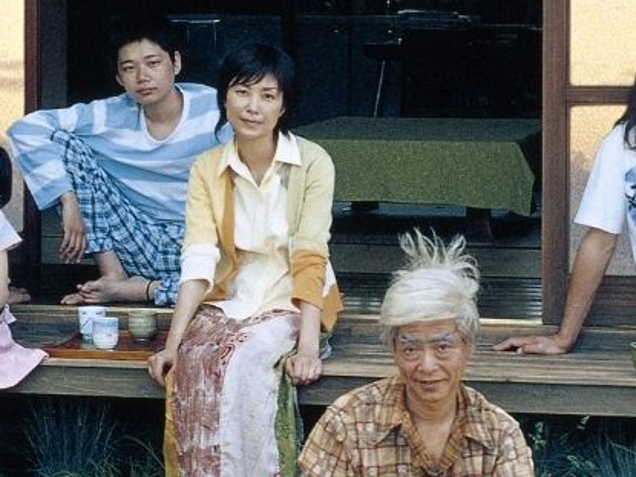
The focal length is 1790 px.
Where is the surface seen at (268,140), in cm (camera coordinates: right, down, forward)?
(-13, -27, 489)

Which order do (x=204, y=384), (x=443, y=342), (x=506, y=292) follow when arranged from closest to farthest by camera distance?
(x=443, y=342) < (x=204, y=384) < (x=506, y=292)

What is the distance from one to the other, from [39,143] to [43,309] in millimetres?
528

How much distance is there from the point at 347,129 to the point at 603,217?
9.47 feet

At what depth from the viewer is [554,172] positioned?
538cm

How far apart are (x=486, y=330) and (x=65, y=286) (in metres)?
1.72

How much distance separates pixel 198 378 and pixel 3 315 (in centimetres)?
75

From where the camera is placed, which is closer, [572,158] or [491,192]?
[572,158]

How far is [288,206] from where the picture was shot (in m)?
4.89

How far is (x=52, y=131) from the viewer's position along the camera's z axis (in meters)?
5.78

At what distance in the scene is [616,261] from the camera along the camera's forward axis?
5.39 meters

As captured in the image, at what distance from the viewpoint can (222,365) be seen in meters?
4.64

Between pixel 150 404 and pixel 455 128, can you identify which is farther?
pixel 455 128

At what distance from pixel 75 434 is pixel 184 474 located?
0.67 meters

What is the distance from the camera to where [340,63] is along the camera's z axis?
39.2 ft

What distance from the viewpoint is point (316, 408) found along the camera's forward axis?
5.33 meters

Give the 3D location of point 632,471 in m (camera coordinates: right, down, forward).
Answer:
(0.85, 0.63, 4.82)

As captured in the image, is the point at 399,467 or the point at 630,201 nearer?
the point at 399,467

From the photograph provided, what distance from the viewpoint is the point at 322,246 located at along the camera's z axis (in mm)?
4849

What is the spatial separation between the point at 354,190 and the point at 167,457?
2675 millimetres

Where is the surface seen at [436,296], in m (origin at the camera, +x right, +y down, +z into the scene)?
(0.25, 0.12, 3.73)

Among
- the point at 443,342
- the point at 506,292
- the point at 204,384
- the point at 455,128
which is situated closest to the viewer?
the point at 443,342

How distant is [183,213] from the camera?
19.4ft
